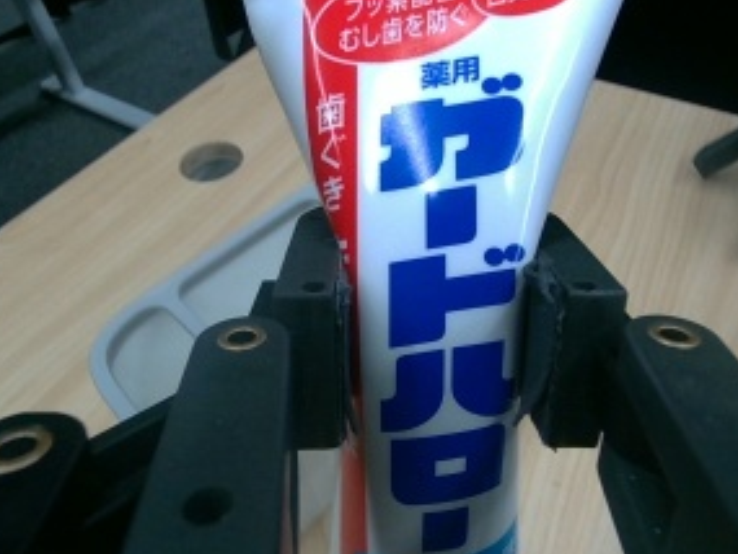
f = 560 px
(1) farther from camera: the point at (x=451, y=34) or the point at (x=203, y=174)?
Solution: the point at (x=203, y=174)
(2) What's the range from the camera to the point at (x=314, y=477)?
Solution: approx. 9.6 in
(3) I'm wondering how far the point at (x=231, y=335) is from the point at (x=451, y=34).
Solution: approx. 2.1 in
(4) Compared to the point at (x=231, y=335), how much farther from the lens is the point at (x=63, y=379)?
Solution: approx. 9.8 in
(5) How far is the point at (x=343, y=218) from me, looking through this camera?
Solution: approx. 3.5 in
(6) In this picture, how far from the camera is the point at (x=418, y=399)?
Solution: approx. 3.7 in
